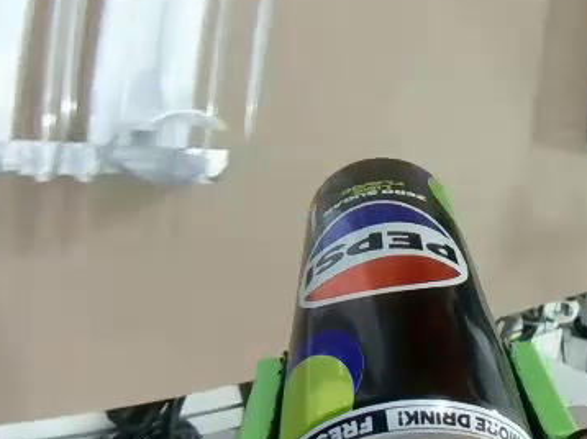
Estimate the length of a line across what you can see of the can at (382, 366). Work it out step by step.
Physical size ≈ 4.5 cm
Edges: (287, 368), (508, 365)
Size in pixels = sqrt((508 - 287)^2 + (368 - 365)^2) = 221 px
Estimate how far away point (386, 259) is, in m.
0.13
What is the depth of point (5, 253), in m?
0.31
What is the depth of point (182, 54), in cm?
35.8
